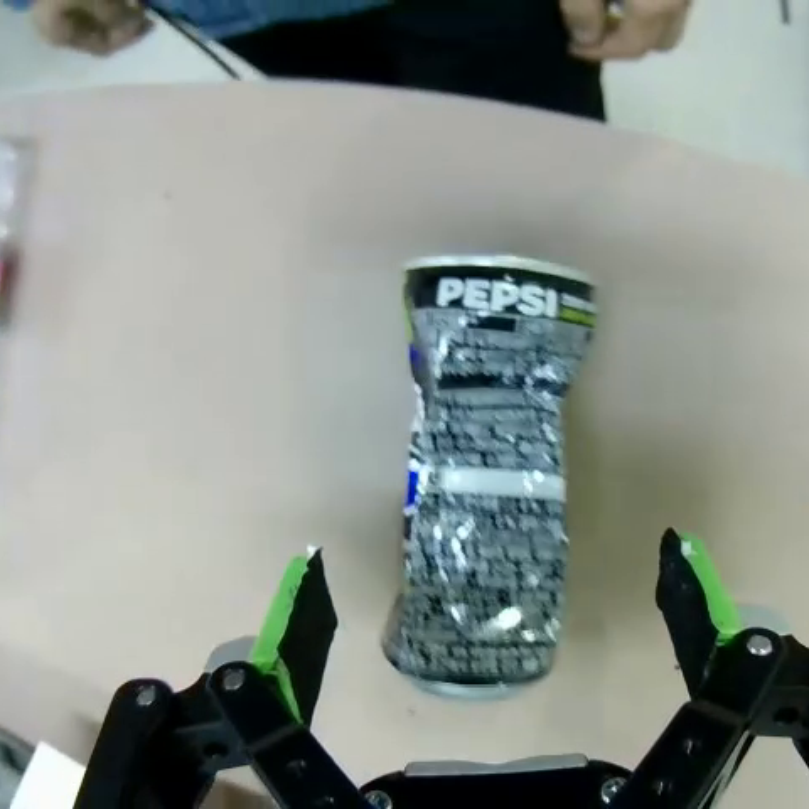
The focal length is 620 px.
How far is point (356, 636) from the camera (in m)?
0.205
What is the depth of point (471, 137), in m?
0.182
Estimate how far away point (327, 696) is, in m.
0.210
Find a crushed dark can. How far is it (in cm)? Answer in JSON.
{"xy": [499, 324], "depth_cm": 13.8}
